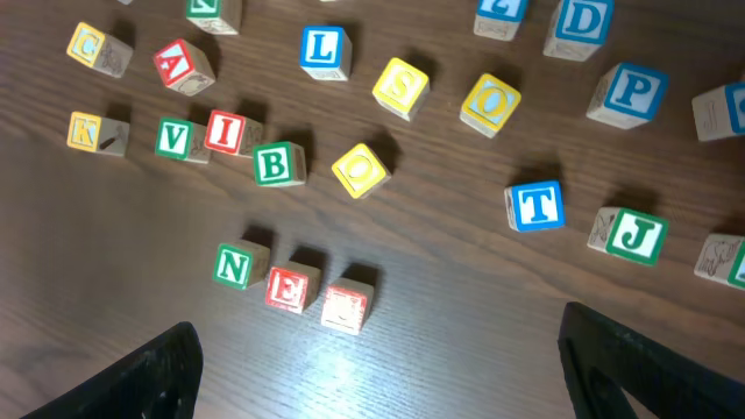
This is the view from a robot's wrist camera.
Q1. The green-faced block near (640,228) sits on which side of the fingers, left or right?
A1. Right.

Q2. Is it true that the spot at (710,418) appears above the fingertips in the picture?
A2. No.

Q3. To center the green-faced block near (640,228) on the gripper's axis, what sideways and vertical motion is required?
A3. Right by 169 millimetres, then down by 38 millimetres.

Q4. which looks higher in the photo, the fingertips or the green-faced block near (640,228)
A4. The green-faced block near (640,228).

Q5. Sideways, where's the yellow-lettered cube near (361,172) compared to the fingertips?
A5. Left by 7 millimetres.

